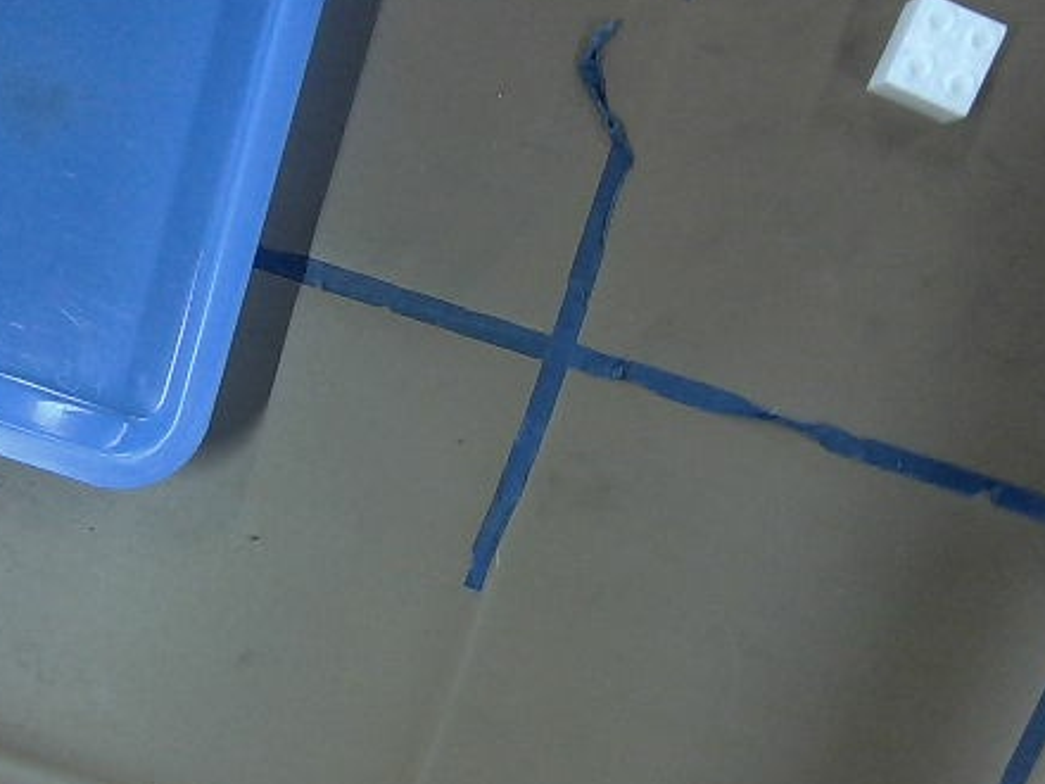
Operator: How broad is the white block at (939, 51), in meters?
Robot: About 0.035 m
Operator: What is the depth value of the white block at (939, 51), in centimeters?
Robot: About 37.9 cm
